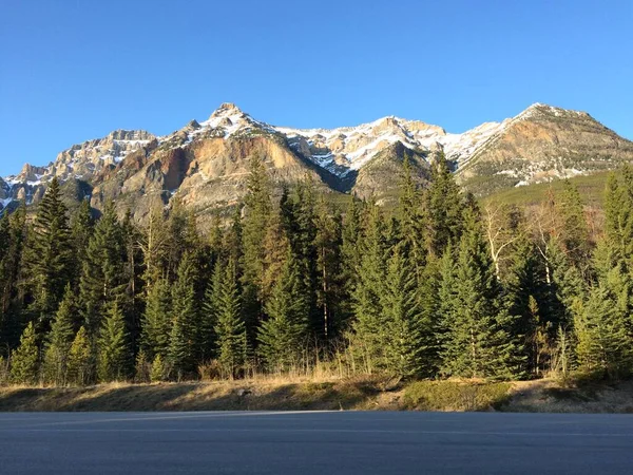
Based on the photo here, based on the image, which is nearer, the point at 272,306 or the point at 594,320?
the point at 594,320

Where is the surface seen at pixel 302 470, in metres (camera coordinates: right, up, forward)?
(-0.15, -2.41, 4.81)

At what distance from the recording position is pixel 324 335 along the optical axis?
136 ft

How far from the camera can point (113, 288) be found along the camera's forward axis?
43.7m

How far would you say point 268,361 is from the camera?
112 feet

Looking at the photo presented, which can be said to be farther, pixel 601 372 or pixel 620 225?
pixel 620 225

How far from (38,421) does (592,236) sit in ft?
220

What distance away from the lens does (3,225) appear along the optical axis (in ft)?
180

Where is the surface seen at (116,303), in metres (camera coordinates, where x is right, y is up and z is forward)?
(-16.72, -5.52, 38.91)

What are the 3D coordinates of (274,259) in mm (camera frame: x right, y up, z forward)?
(-3690, -1915, 41188)

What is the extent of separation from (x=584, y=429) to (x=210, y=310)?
32.9m

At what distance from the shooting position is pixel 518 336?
2567cm

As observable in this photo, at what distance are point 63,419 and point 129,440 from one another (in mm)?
5208

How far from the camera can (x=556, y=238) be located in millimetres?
37000

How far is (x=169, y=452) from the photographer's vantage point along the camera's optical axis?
586cm

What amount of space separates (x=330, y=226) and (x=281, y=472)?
42159 mm

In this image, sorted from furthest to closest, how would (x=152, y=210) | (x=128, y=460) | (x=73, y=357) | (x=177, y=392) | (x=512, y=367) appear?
1. (x=152, y=210)
2. (x=73, y=357)
3. (x=512, y=367)
4. (x=177, y=392)
5. (x=128, y=460)

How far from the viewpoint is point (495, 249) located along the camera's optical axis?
37344mm

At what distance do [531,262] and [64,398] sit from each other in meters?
27.9

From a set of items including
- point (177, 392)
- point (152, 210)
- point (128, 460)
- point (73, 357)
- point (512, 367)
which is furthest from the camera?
point (152, 210)

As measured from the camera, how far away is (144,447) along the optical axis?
247 inches

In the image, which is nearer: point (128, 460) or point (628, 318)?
point (128, 460)

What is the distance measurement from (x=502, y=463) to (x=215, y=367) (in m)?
30.5
